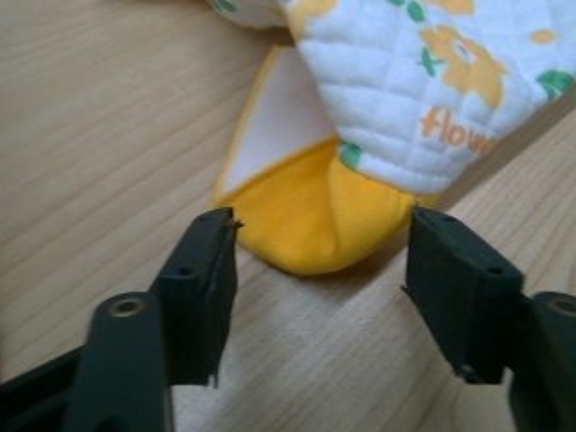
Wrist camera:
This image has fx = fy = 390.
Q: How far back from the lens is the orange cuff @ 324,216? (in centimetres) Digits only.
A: 9.9
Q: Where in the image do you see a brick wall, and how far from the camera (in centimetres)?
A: no brick wall in this image
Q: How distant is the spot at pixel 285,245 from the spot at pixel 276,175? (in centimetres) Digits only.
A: 2.0
